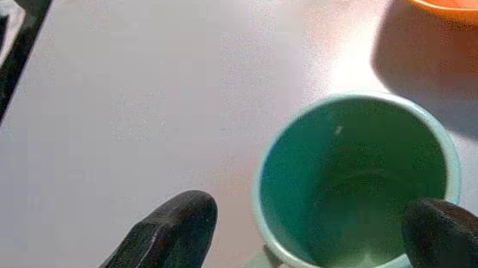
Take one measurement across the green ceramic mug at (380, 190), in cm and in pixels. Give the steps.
True span: about 8.4 cm
Opposite edges: (254, 205), (460, 181)
Apparent span = sqrt((460 - 254)^2 + (205 - 181)^2) = 207 px
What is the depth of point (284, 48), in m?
0.298
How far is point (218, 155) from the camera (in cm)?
28.0
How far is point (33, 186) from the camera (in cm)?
36.1
